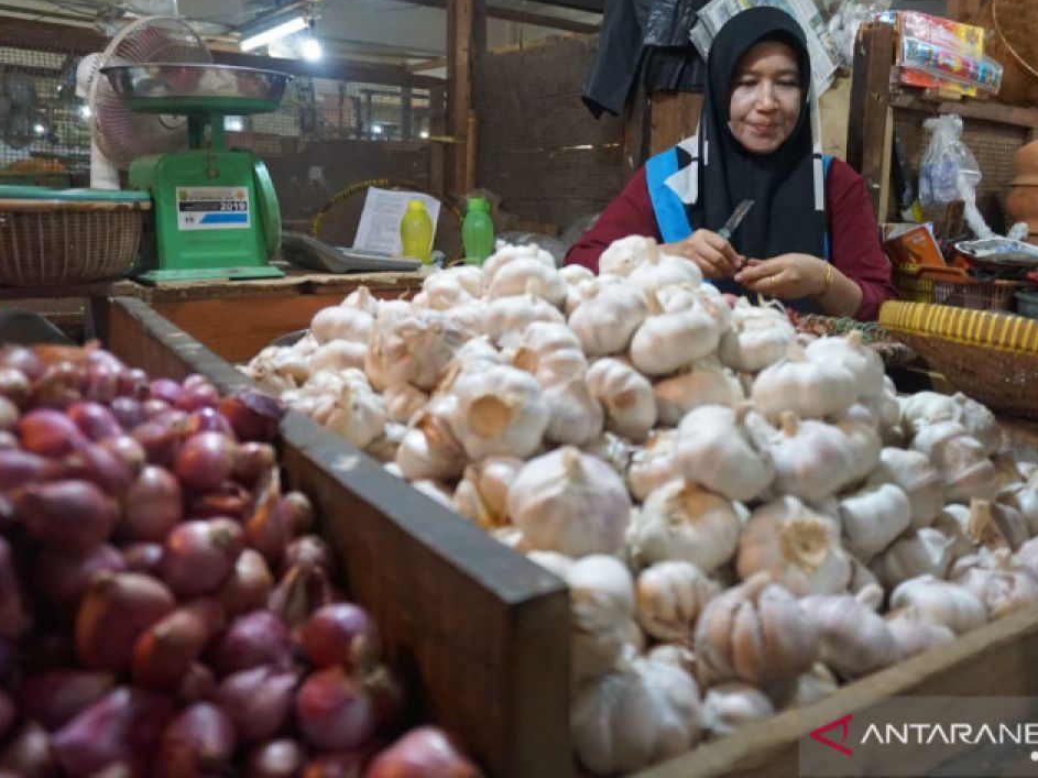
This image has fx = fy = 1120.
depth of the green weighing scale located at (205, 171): 201 centimeters.
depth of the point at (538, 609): 77 centimeters.
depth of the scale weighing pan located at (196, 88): 189 centimeters.
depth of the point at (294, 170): 280 centimeters.
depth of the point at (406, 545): 82 centimeters.
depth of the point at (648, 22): 243 centimeters.
